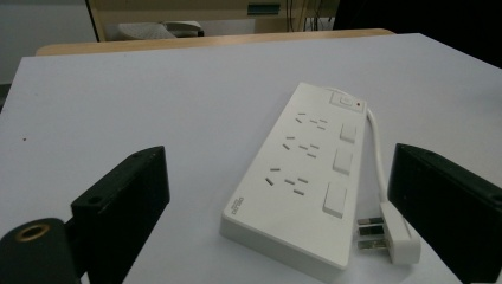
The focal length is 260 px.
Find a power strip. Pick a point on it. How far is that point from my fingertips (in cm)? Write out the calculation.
Where the fingertips would meet: at (273, 159), depth: about 11.4 cm
Power strip: at (288, 215), depth: about 17.5 cm
Ahead = object depth - fingertip depth = 17.5 - 11.4 = 6.1 cm
Right of the fingertips: about 1.6 cm
Down from the fingertips: about 4.3 cm
Straight-line distance = sqrt(ahead^2 + right^2 + down^2) = sqrt(6.1^2 + 1.6^2 + 4.3^2) = 7.6 cm
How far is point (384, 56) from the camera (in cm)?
49.4
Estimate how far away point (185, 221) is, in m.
0.190
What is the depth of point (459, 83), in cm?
43.4
